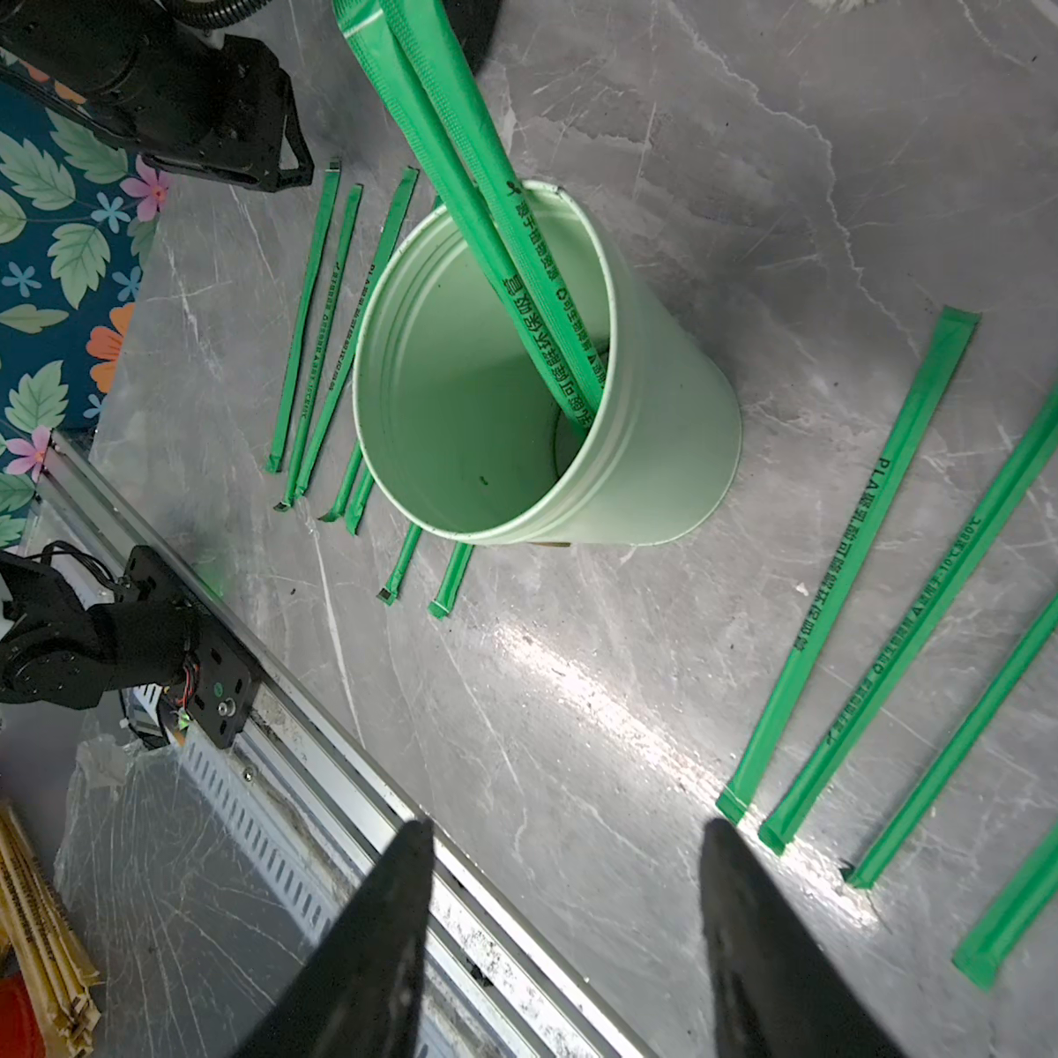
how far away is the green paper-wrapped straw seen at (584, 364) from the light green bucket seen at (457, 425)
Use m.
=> 0.072 meters
